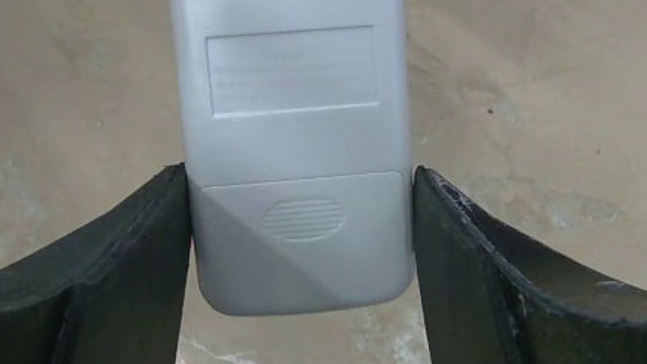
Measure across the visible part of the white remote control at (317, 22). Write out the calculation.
Real span ≈ 5.1 cm
Edges: (175, 30), (403, 18)
Span in pixels = √((403 - 175)² + (30 - 18)²) = 228 px
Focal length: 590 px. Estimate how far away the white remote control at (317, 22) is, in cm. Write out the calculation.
Depth = focal length · real span / span in pixels = 590 · 5.1 / 228 = 13.2 cm
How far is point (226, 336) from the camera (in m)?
0.348
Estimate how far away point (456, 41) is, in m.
0.412
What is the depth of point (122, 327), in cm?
8.7
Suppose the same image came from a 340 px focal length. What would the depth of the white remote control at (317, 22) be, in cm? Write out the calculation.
Depth = focal length · real span / span in pixels = 340 · 5.1 / 228 = 7.6 cm
